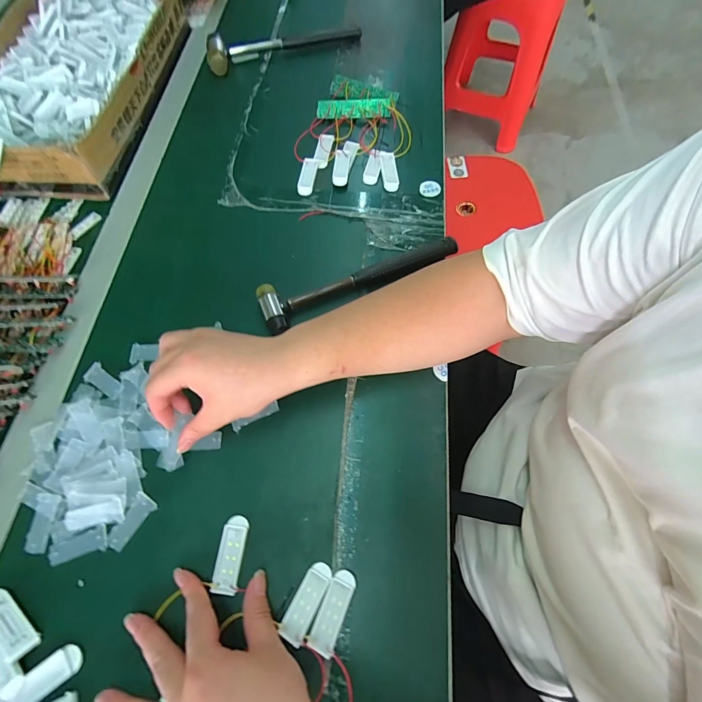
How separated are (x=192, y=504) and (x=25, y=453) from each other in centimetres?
17.7

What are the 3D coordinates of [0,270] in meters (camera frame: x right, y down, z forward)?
(-0.428, -0.098, 0.436)

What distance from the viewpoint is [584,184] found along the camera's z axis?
1476mm

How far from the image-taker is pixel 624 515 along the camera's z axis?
0.248m

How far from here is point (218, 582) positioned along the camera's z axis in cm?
30.3

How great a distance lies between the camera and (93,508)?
1.060 feet

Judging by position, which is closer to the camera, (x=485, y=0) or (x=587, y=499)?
(x=587, y=499)

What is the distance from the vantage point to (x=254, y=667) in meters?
0.241

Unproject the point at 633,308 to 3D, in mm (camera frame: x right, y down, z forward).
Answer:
(205, -31, 259)

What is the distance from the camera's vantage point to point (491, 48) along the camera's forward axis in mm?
1540

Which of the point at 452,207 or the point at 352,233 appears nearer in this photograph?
the point at 352,233

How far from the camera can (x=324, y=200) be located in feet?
1.543

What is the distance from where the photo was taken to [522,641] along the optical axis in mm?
332

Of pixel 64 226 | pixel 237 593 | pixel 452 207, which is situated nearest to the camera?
pixel 237 593

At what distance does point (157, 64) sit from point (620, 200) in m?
0.655

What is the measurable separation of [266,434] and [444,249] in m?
0.284

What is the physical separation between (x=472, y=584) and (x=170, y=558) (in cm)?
30.9

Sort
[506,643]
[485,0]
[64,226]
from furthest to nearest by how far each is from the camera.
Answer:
[485,0] → [64,226] → [506,643]

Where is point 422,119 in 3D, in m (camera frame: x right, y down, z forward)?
(0.106, -0.343, 0.530)

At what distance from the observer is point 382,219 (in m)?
0.454

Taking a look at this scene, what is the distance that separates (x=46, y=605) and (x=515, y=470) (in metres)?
0.442

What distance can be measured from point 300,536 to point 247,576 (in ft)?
0.175

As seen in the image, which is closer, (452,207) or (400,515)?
(400,515)
